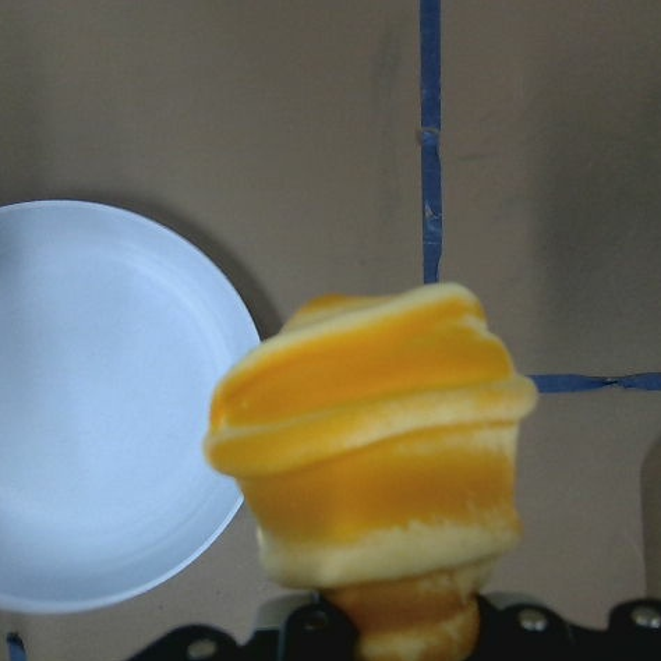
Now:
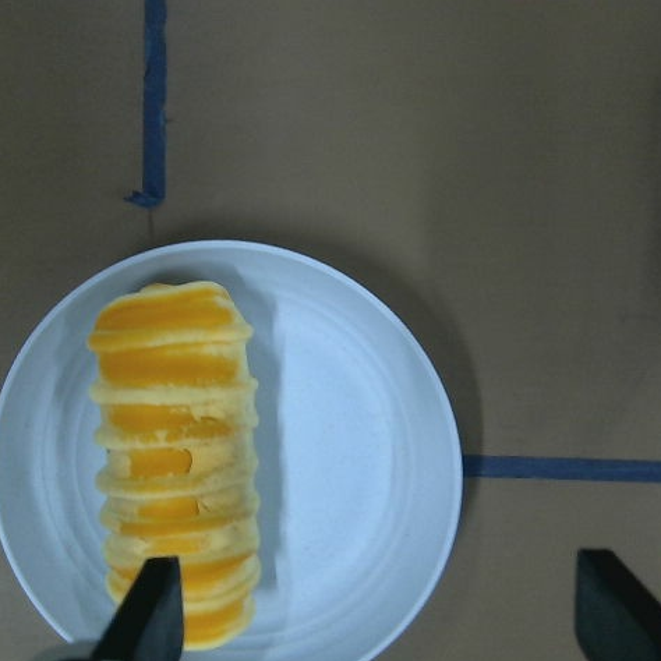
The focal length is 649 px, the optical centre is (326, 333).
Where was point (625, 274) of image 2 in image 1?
[362, 225]
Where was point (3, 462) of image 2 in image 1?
out of view
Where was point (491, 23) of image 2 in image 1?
[235, 20]
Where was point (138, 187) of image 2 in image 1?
out of view
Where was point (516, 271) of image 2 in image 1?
[273, 228]
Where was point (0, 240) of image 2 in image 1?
out of view
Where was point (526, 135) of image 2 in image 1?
[271, 114]
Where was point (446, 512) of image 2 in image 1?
hidden
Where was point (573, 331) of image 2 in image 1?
[324, 275]
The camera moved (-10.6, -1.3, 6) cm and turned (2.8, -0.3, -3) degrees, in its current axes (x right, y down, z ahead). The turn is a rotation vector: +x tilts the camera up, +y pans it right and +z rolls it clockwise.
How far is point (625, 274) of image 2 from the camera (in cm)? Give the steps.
Same point in image 1: (362, 225)
Lens distortion: small
Without the rotation = (362, 225) rotated by (-2.8, 0.3, 3) degrees = (370, 259)
Disparity in x = 370 - 625 = -255 px
Pixels from centre = 370 - 326 = 44 px
Depth = (focal length · move right - pixels from centre · move ahead) / disparity = (649 · (-10.6) - 44 · 6) / (-255) = (-6879.4 - 264) / (-255) = -7143.4 / (-255) = 28.0 cm
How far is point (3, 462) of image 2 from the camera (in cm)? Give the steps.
Same point in image 1: out of view, so can't triangulate
Depth ≈ 27.6 cm
